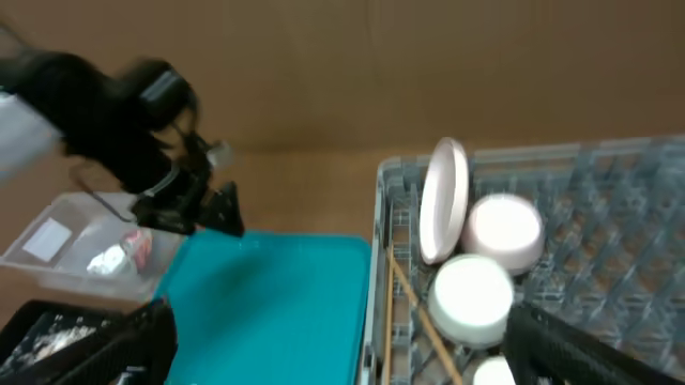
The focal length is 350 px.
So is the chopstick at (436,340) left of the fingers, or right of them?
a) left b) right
b) right
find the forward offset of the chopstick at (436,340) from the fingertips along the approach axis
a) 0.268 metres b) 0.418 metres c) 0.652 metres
a) 0.268 metres
